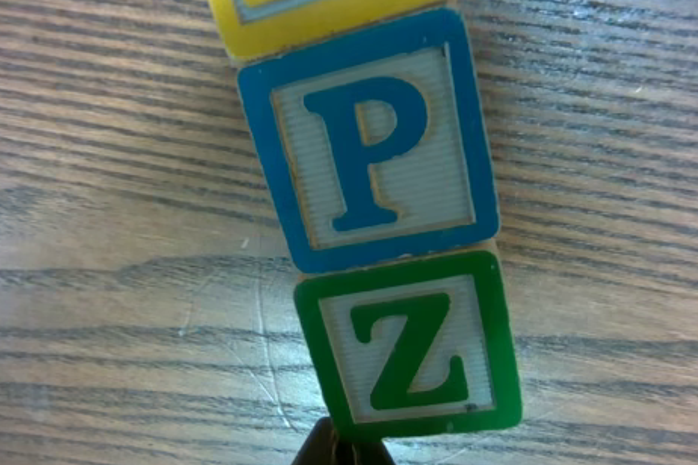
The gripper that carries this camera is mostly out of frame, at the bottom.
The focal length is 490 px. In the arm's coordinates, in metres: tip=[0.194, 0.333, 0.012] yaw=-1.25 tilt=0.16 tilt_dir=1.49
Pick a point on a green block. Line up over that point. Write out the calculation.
Green block: pixel (404, 320)
Going straight down, the gripper lands at: (354, 384)
Error right in the picture ≈ 0.012 m
Error up in the picture ≈ 0.032 m
Picture right, in the arm's axes = (cos(yaw), sin(yaw)) = (cos(-1.25), sin(-1.25)) = (0.315, -0.949)
Picture up, in the arm's axes = (-sin(yaw), cos(yaw)) = (0.949, 0.315)
Move = error right * picture right + error up * picture up = 0.012 * (0.315, -0.949) + 0.032 * (0.949, 0.315) = (0.034, -0.001) m
Goal = tip + move = (0.194, 0.333) + (0.034, -0.001) = (0.228, 0.332) m
Length of the move = sqrt(0.034^2 + (-0.001)^2) = 0.034 m
Already lined up (within 0.02 m)? 0.034 >= 0.02, so no
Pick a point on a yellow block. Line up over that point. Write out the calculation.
Yellow block: pixel (271, 24)
Going straight down, the gripper lands at: (354, 384)
Error right in the picture ≈ -0.006 m
Error up in the picture ≈ 0.073 m
Picture right, in the arm's axes = (cos(yaw), sin(yaw)) = (cos(-1.25), sin(-1.25)) = (0.315, -0.949)
Picture up, in the arm's axes = (-sin(yaw), cos(yaw)) = (0.949, 0.315)
Move = error right * picture right + error up * picture up = -0.006 * (0.315, -0.949) + 0.073 * (0.949, 0.315) = (0.067, 0.029) m
Goal = tip + move = (0.194, 0.333) + (0.067, 0.029) = (0.261, 0.362) m
Length of the move = sqrt(0.067^2 + 0.029^2) = 0.073 m
Already lined up (within 0.02 m)? 0.073 >= 0.02, so no
